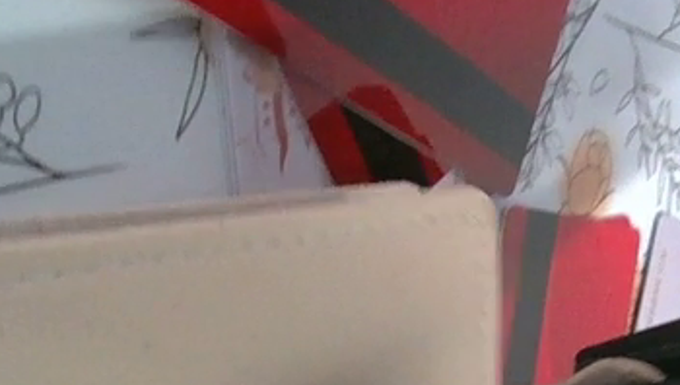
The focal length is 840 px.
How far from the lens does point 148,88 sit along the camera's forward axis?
110 mm

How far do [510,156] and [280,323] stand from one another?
75 mm

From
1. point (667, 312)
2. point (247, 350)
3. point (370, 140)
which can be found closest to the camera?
point (247, 350)

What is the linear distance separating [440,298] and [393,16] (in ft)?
0.162

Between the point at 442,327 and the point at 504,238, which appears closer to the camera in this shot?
the point at 442,327

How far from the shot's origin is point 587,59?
6.87 inches

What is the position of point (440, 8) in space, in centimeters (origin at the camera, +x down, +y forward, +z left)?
(-2.9, 13.9, -1.7)

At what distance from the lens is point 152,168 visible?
0.111m

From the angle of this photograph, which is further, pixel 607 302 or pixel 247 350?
pixel 607 302

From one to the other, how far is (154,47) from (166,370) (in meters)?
0.042

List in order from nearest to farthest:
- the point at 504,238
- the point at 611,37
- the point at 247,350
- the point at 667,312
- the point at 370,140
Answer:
the point at 247,350 < the point at 370,140 < the point at 504,238 < the point at 611,37 < the point at 667,312

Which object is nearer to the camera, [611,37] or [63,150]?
[63,150]

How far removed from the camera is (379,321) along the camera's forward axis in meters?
0.100

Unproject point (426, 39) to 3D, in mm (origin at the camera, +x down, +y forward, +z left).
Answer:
(-24, 138, -14)

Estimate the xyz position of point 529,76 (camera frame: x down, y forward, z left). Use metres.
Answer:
(-0.021, 0.157, -0.035)

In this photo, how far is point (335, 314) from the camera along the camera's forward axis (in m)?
0.097

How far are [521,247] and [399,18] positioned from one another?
55 millimetres

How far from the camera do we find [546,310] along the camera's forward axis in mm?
171

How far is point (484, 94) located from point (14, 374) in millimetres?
92

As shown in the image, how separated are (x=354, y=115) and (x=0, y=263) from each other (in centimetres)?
6.0

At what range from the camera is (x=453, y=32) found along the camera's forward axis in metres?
0.142

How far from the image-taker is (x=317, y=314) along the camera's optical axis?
9.6cm

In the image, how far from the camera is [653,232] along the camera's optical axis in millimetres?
199
